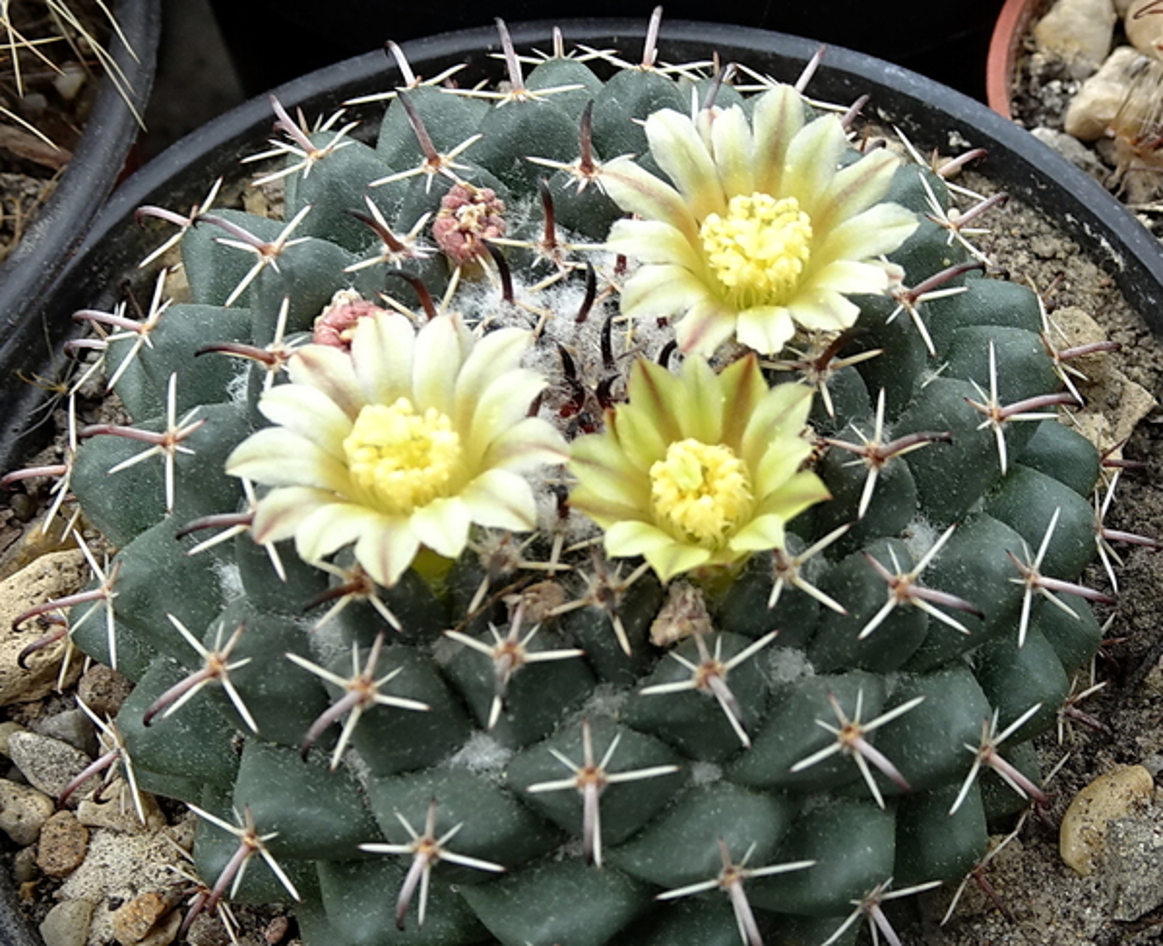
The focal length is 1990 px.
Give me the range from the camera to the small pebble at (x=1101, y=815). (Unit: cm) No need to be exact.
About 17 centimeters.
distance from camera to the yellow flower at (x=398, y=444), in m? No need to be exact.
About 0.13 meters.
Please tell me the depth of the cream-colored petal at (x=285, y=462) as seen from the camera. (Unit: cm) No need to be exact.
About 13 centimeters.
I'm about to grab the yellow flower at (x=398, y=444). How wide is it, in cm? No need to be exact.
About 2 centimeters.
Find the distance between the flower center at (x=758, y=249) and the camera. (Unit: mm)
About 135 millimeters.
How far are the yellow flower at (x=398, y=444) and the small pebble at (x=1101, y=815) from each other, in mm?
About 75 millimeters.
